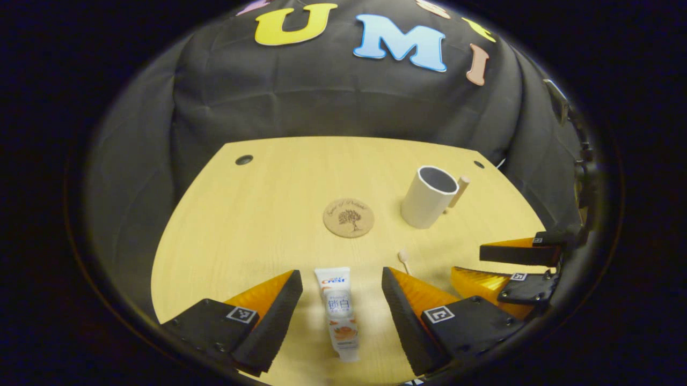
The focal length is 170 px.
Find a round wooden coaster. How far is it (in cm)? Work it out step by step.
Position in the image: (349, 217)
Edges: (323, 218), (373, 218)
Apparent size = 373 - 323 = 50 px
Real size ≈ 9.9 cm
Distance = focal length · real size / apparent size = 170 · 9.9 / 50 = 33.7 cm
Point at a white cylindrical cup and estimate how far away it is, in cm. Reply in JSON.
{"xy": [432, 189], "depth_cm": 24.8}
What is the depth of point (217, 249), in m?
0.248
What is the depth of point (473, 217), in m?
0.347
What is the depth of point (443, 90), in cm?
59.7
